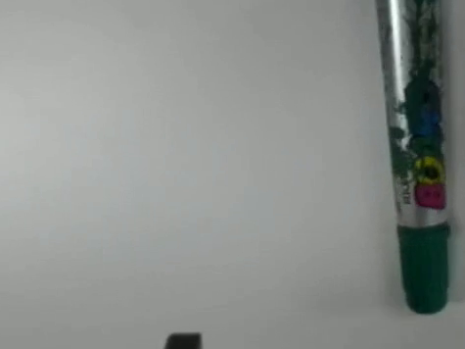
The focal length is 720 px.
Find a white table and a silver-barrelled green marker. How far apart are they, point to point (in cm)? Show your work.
White table: at (44, 184), depth ≈ 30.7 cm
Silver-barrelled green marker: at (415, 117), depth ≈ 23.0 cm
Gap across the image ≈ 14.3 cm
Depth gap = 30.7 - 23.0 = 7.7 cm
Total distance = sqrt(gap across the image^2 + depth gap^2) = sqrt(14.3^2 + 7.7^2) = 16.2 cm
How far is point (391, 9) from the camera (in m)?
0.22
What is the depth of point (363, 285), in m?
0.27
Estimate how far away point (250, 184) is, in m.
0.27
